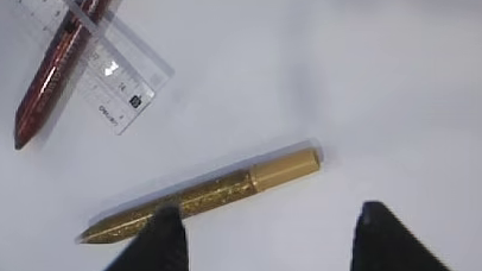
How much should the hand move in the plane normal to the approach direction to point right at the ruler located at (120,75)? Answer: left 69 millimeters; down 37 millimeters
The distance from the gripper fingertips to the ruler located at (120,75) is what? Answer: 188 millimeters
